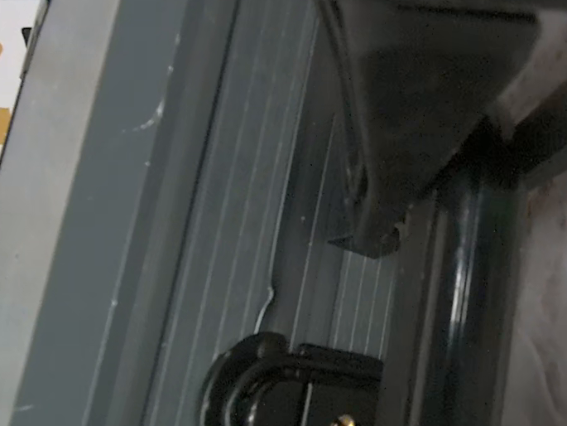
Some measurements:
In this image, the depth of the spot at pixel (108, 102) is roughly 138 mm.
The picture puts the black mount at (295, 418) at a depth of 131 mm.
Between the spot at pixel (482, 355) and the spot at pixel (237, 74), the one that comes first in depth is the spot at pixel (482, 355).
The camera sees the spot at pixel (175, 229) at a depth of 132 mm.
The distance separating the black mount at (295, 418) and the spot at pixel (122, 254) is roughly 50 mm.
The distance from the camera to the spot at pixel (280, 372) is 133 mm.
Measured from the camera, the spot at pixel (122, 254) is 126 mm away.
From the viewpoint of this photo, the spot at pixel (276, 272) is 142 mm away.
